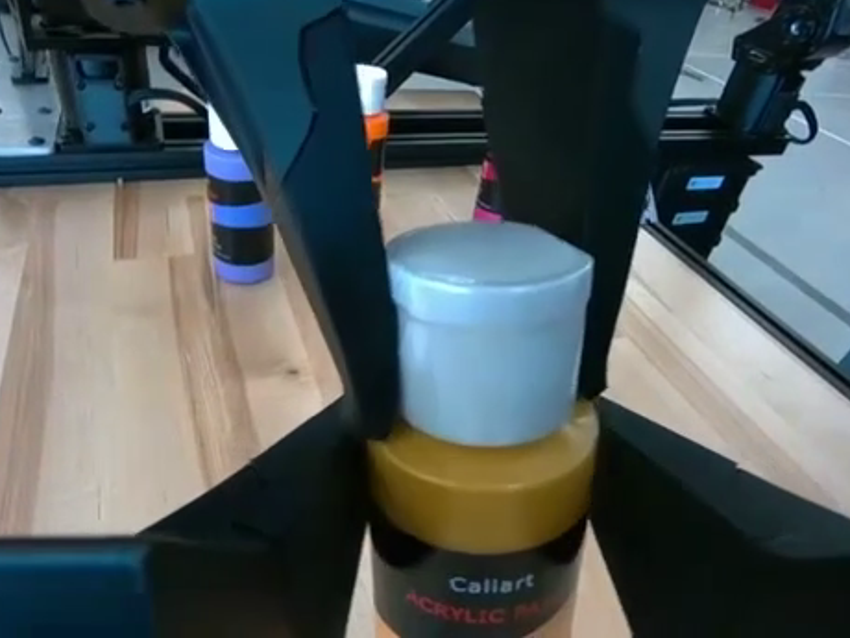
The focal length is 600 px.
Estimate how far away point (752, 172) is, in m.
0.611
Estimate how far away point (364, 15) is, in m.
0.592
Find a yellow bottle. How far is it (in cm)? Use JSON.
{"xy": [483, 461], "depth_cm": 7.6}
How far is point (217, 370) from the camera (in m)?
0.277
